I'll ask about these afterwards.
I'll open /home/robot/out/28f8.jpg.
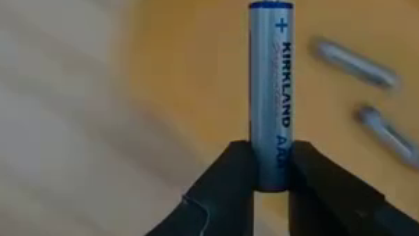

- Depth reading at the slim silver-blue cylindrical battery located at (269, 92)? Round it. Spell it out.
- Ten centimetres.
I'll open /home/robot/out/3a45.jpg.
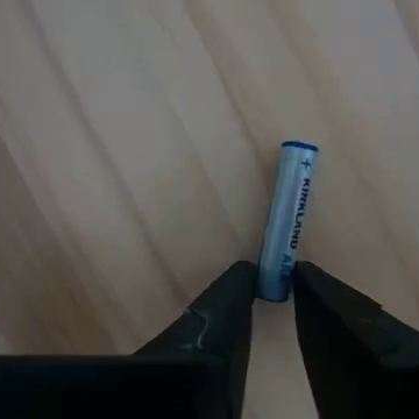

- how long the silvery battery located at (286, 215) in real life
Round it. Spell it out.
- Four centimetres.
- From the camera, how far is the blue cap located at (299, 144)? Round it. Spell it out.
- Ten centimetres.
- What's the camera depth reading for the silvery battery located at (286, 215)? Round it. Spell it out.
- Ten centimetres.
